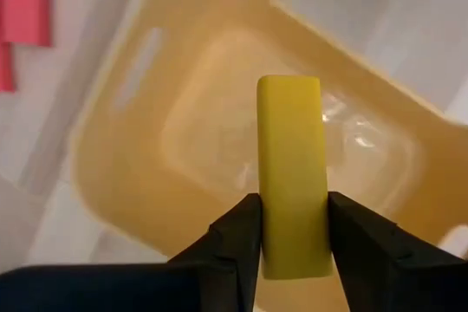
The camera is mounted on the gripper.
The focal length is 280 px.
Given the gripper's current pointing direction, how far ahead of the fingertips is the red block located at (x=22, y=35)? Use inches.

Along the gripper's pointing direction, the red block located at (x=22, y=35) lies ahead of the fingertips by 4 inches.

Q: how far are the fingertips from the yellow block located at (x=292, y=146)? Use inches.

Measured from the fingertips, the yellow block located at (x=292, y=146) is 1 inch away.

lateral delta fingertips to the red block located at (x=22, y=35)
Use inches.

Measured sideways from the fingers, the position of the red block located at (x=22, y=35) is 7 inches to the left.

Please report the up or down distance, in the wrist camera image, between the gripper's pointing line and the red block located at (x=22, y=35). Use inches.

In the gripper's frame, the red block located at (x=22, y=35) sits relative to its pointing line, up or down, at 3 inches up.

